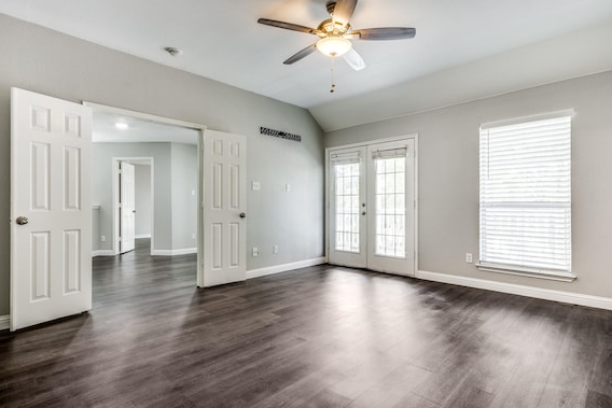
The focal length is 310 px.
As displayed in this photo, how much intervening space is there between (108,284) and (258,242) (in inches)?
88.0

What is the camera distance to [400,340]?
2.61 meters

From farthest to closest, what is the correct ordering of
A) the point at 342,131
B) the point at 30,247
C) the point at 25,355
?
the point at 342,131 > the point at 30,247 > the point at 25,355

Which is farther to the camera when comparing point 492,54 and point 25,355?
point 492,54

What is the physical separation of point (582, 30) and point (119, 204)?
8728 mm

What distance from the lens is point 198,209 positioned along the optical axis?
4422mm

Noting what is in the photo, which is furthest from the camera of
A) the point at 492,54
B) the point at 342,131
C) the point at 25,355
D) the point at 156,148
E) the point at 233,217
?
the point at 156,148

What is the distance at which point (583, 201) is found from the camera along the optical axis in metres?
3.56

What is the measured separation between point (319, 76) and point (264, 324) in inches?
130

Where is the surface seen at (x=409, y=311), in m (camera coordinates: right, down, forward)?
(1.11, 1.15, 3.33)

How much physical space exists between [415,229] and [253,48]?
347cm

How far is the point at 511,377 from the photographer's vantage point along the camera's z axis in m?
2.06

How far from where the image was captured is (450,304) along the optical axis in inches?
142

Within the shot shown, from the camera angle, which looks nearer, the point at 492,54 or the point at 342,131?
the point at 492,54

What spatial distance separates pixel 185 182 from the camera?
7895mm

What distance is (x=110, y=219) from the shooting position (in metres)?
7.35

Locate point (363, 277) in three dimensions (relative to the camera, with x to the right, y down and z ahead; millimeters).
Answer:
(916, 1169, 4971)

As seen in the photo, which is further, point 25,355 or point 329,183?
point 329,183

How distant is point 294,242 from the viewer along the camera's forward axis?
18.4 ft

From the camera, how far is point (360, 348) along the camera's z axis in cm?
248

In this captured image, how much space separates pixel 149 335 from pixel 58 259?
1271 mm

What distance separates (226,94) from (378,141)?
2.60 metres

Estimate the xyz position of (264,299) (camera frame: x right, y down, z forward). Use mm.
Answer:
(-505, 1166, 3777)
